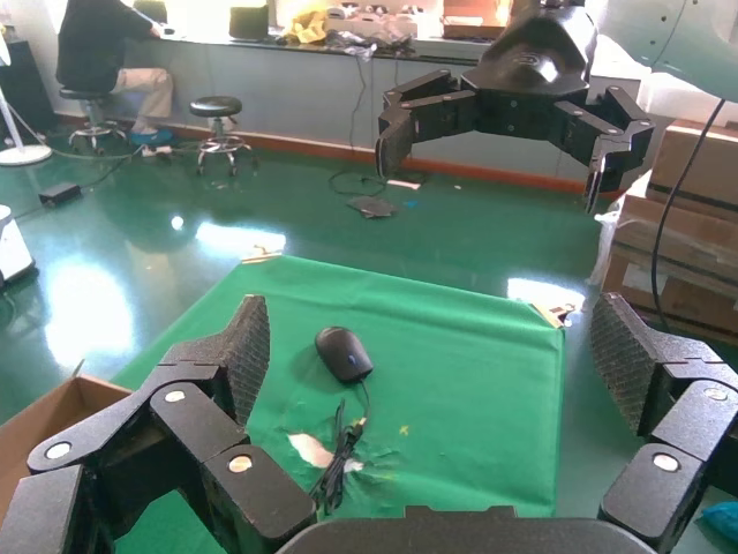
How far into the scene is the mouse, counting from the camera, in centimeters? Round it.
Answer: 70 centimetres
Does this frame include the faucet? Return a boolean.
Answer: false
